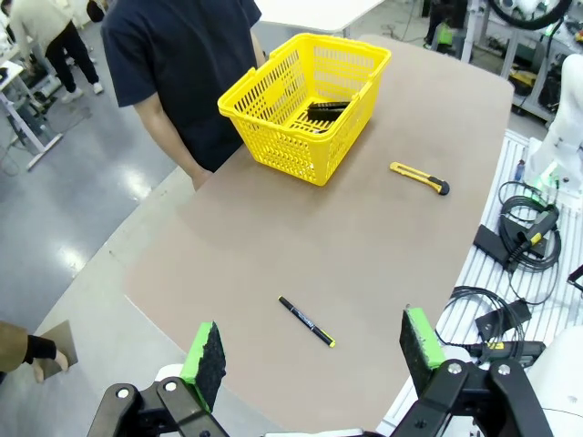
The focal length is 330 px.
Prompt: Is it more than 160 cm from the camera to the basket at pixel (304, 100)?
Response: No

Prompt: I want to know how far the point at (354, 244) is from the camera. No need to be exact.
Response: 64 cm

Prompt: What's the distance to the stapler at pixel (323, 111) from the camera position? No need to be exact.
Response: 81 cm

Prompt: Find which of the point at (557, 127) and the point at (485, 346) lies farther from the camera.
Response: The point at (557, 127)

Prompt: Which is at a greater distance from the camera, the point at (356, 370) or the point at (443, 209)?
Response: The point at (443, 209)

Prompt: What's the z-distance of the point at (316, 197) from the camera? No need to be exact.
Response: 71 cm

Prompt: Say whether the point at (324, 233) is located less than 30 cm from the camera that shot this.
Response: No

